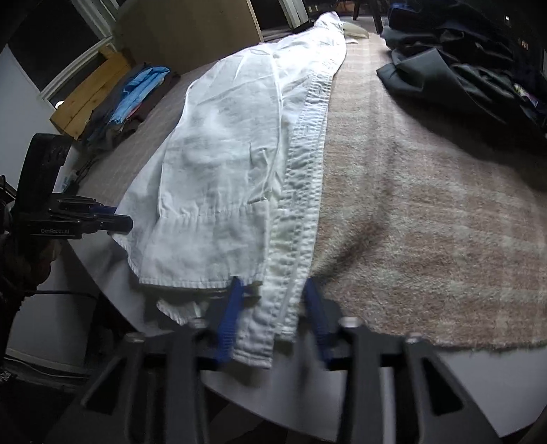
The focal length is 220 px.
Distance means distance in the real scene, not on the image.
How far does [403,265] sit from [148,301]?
0.195 meters

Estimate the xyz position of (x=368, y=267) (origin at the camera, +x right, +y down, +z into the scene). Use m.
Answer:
(0.056, 0.027, 0.118)

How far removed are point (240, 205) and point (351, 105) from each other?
0.155 metres

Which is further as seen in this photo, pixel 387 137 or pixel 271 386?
pixel 387 137

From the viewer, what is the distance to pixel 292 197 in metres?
0.144

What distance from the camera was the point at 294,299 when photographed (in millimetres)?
111

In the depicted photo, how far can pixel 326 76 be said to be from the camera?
216 millimetres

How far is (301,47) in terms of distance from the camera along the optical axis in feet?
0.960

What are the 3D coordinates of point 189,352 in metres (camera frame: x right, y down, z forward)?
(-0.028, 0.043, 0.059)

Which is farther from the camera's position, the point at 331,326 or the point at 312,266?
the point at 312,266

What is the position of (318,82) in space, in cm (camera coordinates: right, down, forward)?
(5.3, -16.4, 21.1)

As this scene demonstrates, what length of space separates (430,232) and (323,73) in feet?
0.734

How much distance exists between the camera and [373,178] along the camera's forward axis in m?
0.142

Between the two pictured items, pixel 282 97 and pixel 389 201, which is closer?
pixel 389 201

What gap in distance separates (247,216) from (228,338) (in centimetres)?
8.1

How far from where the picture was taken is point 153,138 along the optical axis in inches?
13.15

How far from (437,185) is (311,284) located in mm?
117

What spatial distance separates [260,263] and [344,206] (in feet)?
0.221

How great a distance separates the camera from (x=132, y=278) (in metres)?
0.177

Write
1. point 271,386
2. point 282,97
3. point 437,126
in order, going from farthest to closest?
point 282,97 > point 437,126 > point 271,386

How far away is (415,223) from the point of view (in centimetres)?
11.8

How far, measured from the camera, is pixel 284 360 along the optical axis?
10.7cm

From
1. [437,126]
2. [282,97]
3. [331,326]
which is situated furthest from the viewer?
[282,97]
